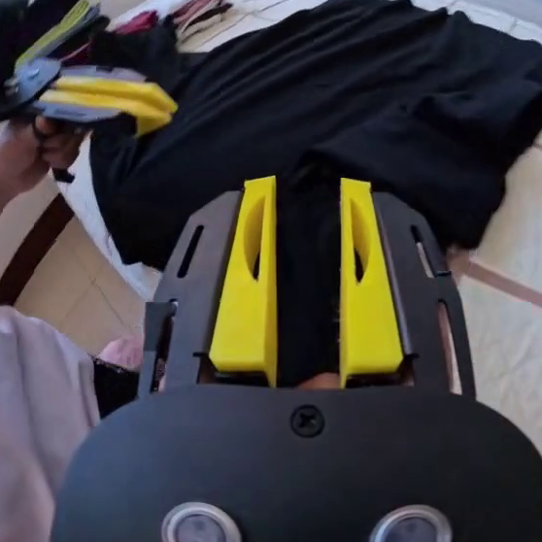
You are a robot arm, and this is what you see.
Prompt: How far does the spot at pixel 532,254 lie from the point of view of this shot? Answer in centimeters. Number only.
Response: 17.2

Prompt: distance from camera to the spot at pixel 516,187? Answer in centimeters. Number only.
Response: 19.5

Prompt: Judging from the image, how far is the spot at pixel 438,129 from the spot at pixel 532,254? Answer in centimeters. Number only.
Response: 15.2

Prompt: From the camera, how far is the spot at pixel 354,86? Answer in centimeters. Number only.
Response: 28.4

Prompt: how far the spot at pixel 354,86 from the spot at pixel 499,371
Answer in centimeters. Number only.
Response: 35.2

